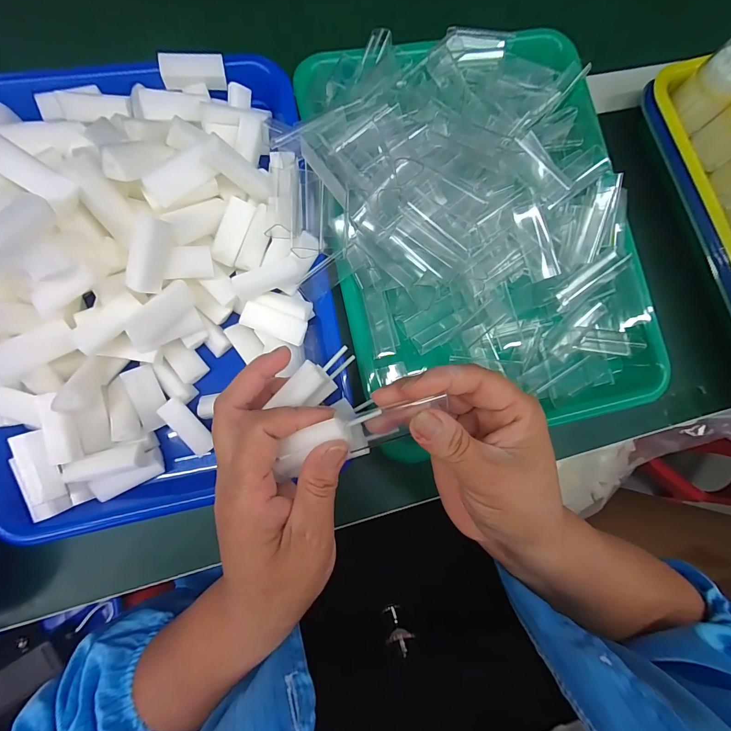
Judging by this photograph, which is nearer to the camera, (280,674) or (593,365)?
(280,674)

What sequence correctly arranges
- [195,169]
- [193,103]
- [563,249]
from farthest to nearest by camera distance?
1. [563,249]
2. [193,103]
3. [195,169]

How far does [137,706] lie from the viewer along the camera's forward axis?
203mm

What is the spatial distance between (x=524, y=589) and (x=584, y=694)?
0.066m

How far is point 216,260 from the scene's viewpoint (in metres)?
0.255

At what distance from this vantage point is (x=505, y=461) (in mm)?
183

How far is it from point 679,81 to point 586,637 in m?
0.440

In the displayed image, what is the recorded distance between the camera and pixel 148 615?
0.827ft

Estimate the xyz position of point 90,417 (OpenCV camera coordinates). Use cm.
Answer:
(-18.4, 3.5, 23.9)

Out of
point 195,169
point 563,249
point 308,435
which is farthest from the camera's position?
point 563,249

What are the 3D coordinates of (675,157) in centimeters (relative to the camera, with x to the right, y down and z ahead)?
(26.2, -17.6, 31.4)

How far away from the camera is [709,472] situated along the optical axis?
1059 mm

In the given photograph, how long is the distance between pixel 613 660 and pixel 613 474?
646 millimetres

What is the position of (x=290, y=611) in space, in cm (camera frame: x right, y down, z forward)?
(-3.7, 12.2, 17.7)

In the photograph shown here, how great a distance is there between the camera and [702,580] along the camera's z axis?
0.927 feet

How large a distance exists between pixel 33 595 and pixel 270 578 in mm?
222

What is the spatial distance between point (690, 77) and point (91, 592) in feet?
2.096

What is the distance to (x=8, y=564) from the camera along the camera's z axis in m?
0.246

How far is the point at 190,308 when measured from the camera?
24.9 centimetres

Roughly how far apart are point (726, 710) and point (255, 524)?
0.811 feet

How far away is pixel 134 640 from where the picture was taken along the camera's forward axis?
23.4 cm

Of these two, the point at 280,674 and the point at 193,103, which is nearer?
the point at 280,674
